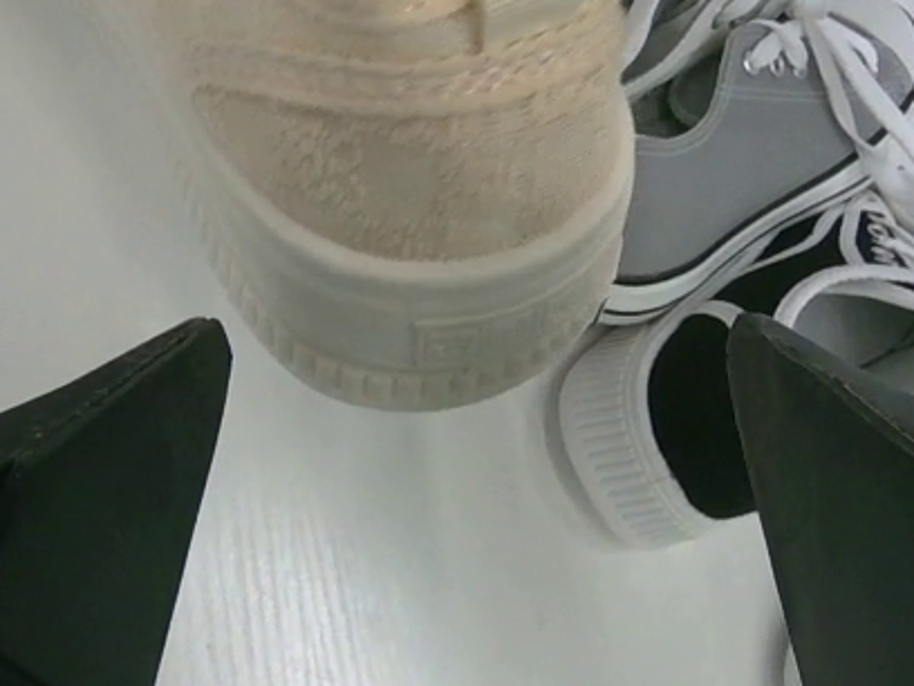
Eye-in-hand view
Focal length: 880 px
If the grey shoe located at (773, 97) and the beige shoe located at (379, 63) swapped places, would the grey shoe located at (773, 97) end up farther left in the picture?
Yes.
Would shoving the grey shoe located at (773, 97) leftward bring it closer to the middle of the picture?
Yes.
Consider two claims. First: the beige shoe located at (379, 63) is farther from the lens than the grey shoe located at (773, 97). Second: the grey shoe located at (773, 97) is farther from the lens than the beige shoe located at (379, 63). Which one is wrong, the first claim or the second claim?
The first claim.
